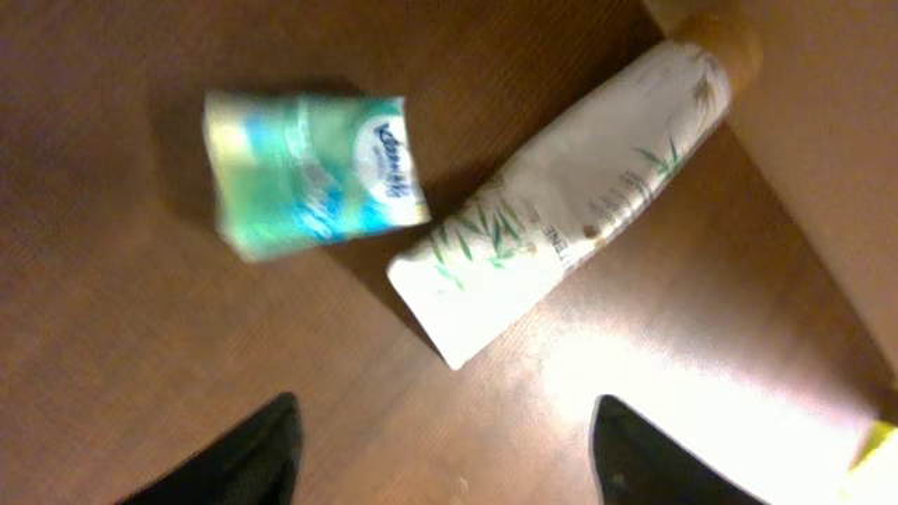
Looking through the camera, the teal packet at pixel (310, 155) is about 164 mm away.
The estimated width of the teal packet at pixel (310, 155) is 72 mm.
